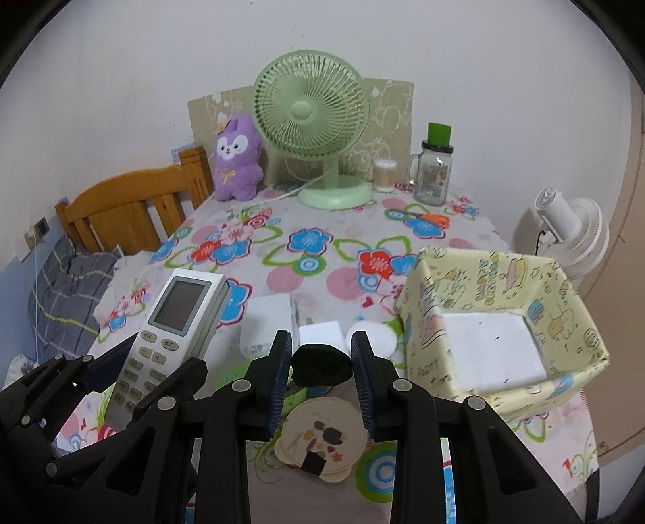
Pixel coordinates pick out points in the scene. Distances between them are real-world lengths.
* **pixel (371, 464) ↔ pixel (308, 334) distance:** 0.141 metres.
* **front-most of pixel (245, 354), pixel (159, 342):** Pixel (159, 342).
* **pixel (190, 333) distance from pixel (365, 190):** 0.496 metres.
